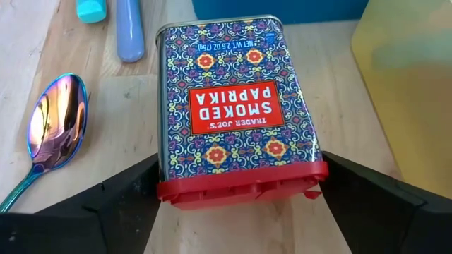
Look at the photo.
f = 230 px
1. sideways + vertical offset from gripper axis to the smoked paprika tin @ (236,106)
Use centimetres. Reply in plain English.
0.6 centimetres to the left and 3.2 centimetres up, then it's aligned.
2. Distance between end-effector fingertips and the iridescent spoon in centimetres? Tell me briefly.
About 10.2 centimetres.
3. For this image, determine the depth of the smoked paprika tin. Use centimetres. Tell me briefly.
8.7 centimetres, roughly.
